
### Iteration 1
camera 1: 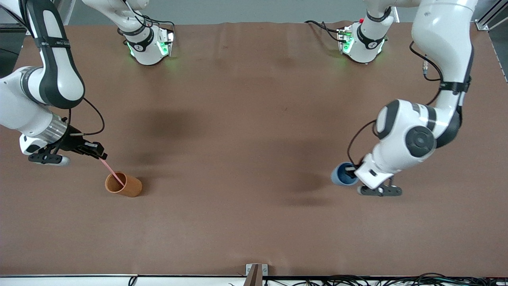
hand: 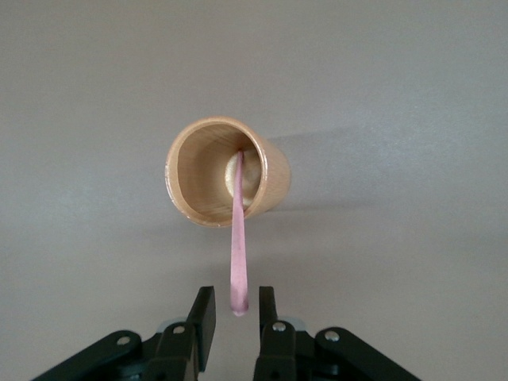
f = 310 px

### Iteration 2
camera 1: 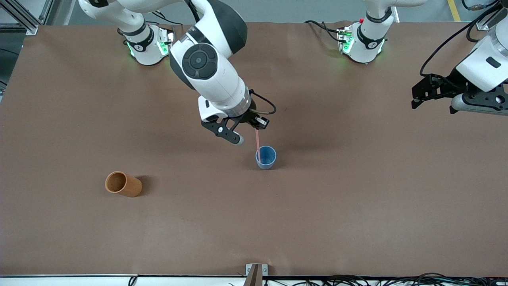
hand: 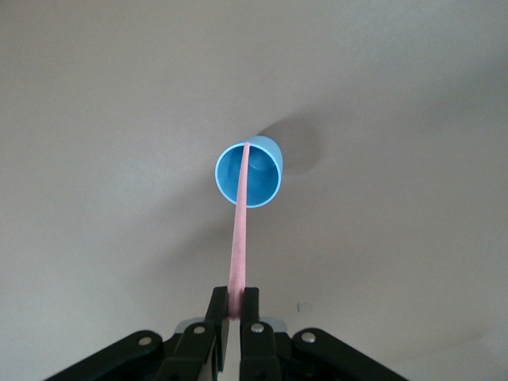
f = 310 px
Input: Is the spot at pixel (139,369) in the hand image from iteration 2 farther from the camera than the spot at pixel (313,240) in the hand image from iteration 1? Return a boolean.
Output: false
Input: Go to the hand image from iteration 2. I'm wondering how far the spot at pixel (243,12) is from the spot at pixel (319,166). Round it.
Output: 23cm
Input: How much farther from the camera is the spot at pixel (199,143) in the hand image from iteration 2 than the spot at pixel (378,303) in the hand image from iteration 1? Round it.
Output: 13cm
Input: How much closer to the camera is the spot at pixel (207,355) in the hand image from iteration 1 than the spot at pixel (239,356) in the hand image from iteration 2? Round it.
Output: 45cm
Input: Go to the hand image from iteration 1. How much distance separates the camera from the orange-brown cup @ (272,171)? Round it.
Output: 25cm
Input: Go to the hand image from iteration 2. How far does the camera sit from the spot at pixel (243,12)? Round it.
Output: 40cm
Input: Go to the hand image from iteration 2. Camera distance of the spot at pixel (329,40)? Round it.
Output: 39cm
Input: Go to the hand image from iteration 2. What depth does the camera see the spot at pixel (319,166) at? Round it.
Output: 44cm
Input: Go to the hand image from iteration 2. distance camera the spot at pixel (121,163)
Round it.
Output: 50cm
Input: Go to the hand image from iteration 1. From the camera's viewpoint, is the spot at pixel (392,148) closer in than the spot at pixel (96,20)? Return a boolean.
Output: true
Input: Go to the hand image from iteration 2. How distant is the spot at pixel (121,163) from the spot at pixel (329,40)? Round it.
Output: 36cm
